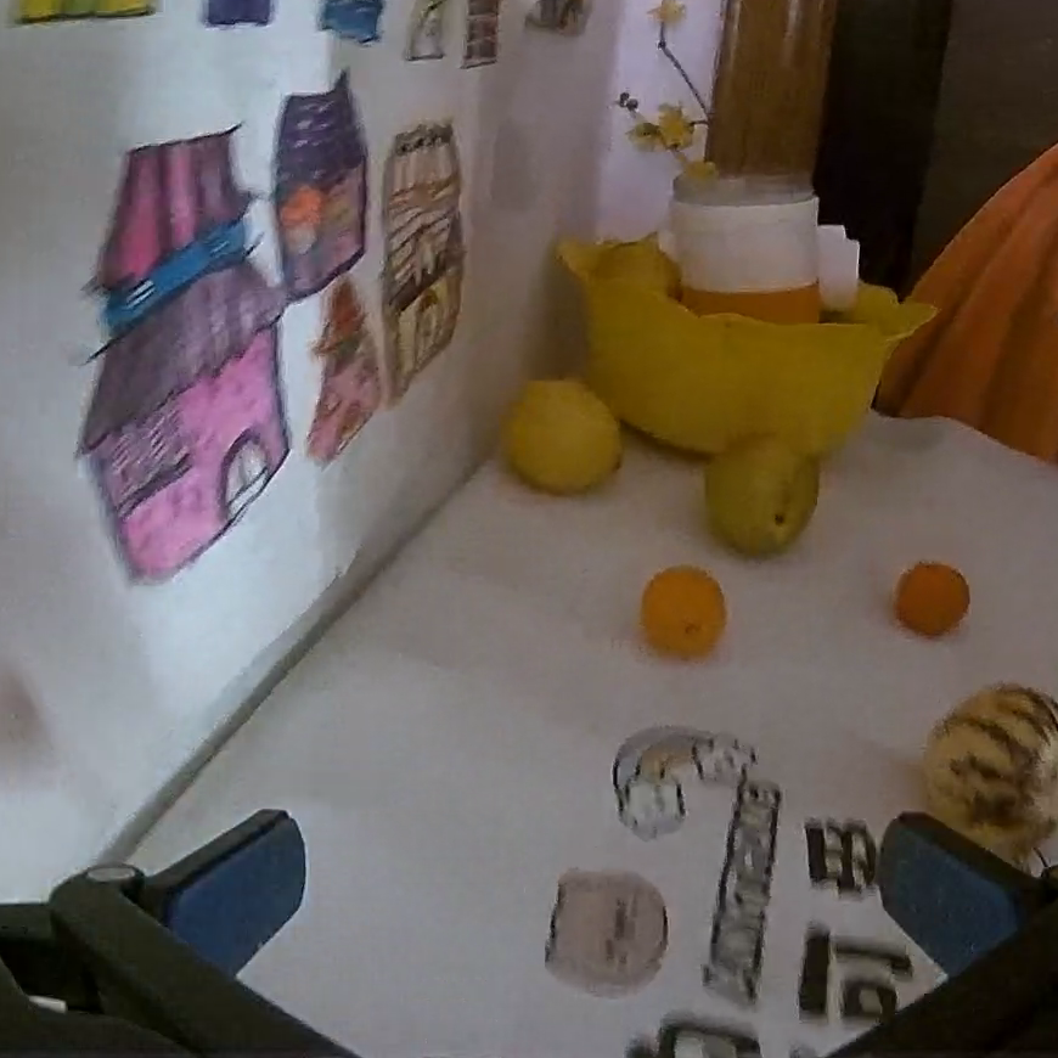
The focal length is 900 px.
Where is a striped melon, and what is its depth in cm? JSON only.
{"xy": [1001, 759], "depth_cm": 25.1}
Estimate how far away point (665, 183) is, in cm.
53.6
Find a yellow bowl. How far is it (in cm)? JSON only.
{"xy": [743, 367], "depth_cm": 44.5}
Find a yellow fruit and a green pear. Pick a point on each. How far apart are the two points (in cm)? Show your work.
Yellow fruit: at (563, 434), depth ≈ 43.7 cm
Green pear: at (761, 495), depth ≈ 40.0 cm
Gap across the image ≈ 9.6 cm
Depth gap = 43.7 − 40.0 = 3.7 cm
Straight-line distance = √(gap across the image² + depth gap²) = √(9.6² + 3.7²) = 10.3 cm
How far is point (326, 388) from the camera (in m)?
0.270
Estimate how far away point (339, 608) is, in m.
0.344
